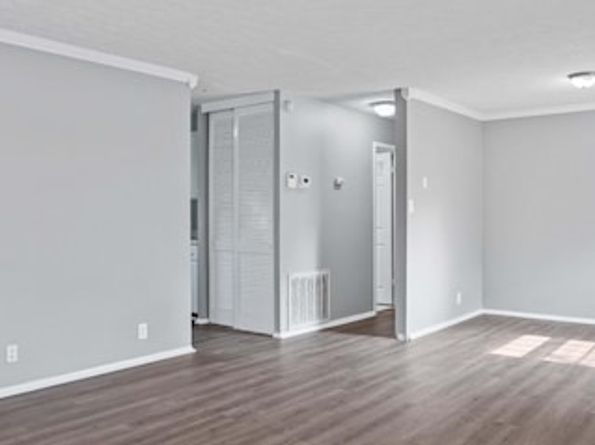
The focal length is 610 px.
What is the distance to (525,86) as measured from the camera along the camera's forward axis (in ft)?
18.7

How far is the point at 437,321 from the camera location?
649 cm

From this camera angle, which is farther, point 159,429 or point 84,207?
point 84,207

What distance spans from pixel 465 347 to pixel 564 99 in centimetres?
289

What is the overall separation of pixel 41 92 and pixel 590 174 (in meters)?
5.55

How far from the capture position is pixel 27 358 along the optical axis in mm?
4489

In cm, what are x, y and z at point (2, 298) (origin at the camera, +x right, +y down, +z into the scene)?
(-200, 52, 433)

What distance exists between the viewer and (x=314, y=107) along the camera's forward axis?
262 inches

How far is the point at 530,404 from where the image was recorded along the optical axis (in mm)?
3946

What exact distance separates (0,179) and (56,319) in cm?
109

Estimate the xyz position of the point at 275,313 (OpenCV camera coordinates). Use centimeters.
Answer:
(-21, 94, 628)

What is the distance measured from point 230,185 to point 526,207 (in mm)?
3505

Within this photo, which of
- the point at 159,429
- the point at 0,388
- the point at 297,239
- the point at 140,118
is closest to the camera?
the point at 159,429

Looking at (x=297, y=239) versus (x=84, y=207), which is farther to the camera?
(x=297, y=239)

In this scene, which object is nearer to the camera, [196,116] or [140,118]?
[140,118]

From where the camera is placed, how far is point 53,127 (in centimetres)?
461

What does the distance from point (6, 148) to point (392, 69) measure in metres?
3.05

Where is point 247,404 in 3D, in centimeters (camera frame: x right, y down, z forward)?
(-32, 122, 410)

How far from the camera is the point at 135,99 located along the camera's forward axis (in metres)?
5.13

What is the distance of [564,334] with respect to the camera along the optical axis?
6143 mm

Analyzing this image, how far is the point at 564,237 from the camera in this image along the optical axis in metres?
6.80

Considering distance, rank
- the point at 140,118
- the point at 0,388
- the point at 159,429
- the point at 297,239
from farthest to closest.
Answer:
the point at 297,239 > the point at 140,118 > the point at 0,388 > the point at 159,429

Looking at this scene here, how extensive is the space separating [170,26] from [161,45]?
49 centimetres
